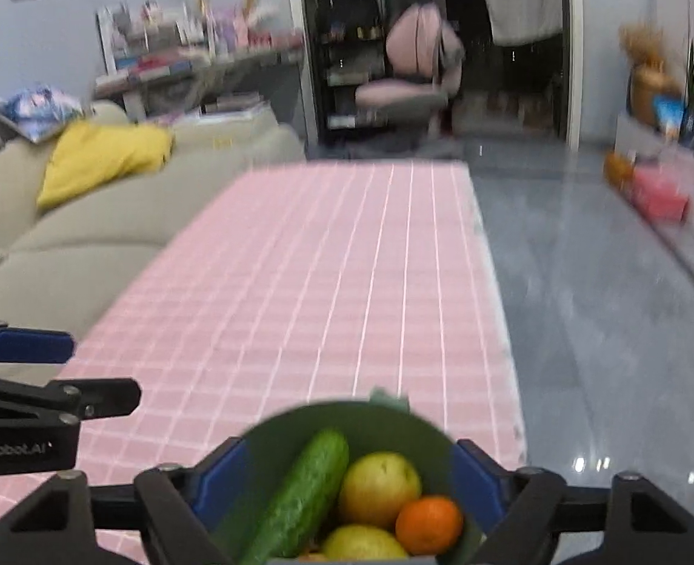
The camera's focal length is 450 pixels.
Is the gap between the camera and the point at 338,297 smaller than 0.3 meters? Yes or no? no
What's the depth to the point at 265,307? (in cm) 60.4 centimeters
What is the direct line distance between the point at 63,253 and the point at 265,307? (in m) 0.620 meters
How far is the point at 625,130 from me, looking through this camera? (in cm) 220.0 centimeters
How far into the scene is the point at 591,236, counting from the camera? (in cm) 156.4 centimeters
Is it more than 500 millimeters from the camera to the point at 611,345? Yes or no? yes
